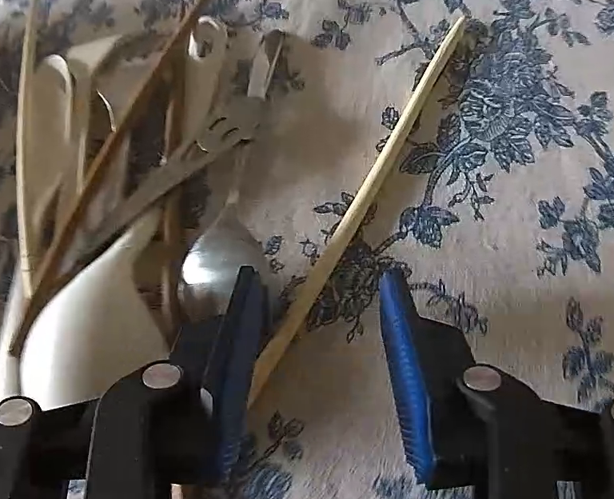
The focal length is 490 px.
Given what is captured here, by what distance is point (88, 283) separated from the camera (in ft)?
0.439

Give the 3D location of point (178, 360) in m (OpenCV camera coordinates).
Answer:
(-0.024, 0.022, 0.090)

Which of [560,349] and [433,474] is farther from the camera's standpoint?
[560,349]

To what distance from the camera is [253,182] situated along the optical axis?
6.58 inches

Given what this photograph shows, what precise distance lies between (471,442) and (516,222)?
95mm

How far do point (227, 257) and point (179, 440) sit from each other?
0.243 feet

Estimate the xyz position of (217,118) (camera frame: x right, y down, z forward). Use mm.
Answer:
(-34, -48, 177)

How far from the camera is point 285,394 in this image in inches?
5.34

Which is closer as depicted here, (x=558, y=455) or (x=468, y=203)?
(x=558, y=455)

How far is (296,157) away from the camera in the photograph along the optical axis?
0.169 metres

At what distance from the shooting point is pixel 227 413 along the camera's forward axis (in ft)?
0.268

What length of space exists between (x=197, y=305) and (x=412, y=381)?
0.077 meters

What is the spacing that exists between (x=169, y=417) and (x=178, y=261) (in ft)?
0.265

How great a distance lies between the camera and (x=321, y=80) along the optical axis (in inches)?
7.22

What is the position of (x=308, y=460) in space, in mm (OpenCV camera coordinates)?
(0, 58, 127)

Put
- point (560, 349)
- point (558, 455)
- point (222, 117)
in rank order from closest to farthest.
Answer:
point (558, 455)
point (560, 349)
point (222, 117)

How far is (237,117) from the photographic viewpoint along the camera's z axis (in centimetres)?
17.7

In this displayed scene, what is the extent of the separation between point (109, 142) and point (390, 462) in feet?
0.459

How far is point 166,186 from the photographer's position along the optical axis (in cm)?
16.4

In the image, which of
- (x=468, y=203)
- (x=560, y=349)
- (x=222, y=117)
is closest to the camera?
(x=560, y=349)

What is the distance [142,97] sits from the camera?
0.572 ft

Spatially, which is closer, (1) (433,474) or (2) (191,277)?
(1) (433,474)
